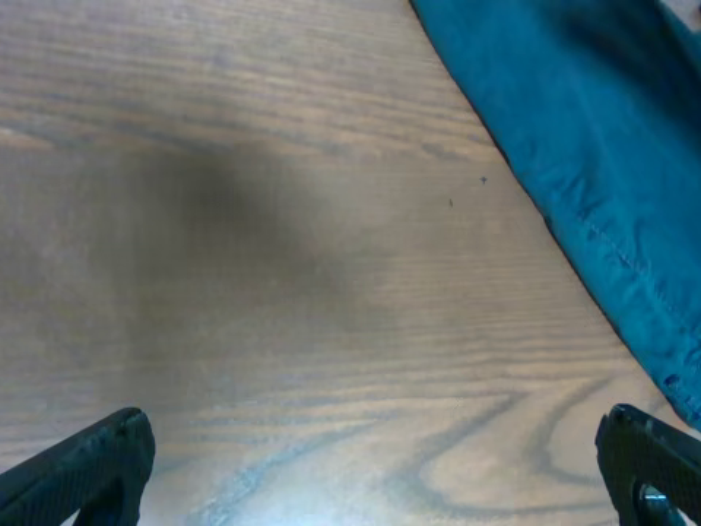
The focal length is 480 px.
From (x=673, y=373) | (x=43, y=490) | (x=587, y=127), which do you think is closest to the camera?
(x=43, y=490)

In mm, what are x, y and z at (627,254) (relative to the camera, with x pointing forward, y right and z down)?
(386, 234, -7)

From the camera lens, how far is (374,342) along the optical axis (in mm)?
304

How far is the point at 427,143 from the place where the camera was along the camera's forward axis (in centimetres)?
36.2

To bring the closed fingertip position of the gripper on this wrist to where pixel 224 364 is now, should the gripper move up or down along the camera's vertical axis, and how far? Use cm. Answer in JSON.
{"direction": "down", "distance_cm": 2.4}

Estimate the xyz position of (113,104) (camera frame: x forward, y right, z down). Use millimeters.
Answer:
(301, -146, -98)

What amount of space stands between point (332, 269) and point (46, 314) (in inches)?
6.28

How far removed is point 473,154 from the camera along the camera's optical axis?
0.37 m

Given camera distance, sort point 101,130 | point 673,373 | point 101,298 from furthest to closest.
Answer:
point 673,373, point 101,130, point 101,298

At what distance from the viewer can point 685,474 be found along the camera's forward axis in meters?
0.07

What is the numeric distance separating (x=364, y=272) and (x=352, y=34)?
7.63 inches

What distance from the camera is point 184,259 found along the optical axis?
0.29m

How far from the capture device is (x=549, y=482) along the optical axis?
310 mm

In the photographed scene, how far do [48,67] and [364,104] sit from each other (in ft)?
0.66

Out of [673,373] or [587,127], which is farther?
[587,127]

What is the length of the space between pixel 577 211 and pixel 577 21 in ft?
0.67

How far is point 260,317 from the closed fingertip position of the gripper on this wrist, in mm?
202

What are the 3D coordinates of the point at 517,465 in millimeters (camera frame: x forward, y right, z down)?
(307, 111, 134)

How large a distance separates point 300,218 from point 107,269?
0.381ft

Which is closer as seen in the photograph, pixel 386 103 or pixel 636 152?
pixel 386 103

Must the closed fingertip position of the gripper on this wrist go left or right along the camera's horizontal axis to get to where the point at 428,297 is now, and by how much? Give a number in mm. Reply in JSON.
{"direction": "right", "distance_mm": 49}

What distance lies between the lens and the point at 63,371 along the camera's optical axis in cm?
25.2

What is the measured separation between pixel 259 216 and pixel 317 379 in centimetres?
10.8

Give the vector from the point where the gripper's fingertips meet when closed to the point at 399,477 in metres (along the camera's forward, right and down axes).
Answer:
(0.188, 0.025, 0.095)

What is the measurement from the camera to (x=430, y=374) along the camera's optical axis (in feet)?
1.01

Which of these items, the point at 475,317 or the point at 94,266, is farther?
the point at 475,317

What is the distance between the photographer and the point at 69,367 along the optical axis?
25.3cm
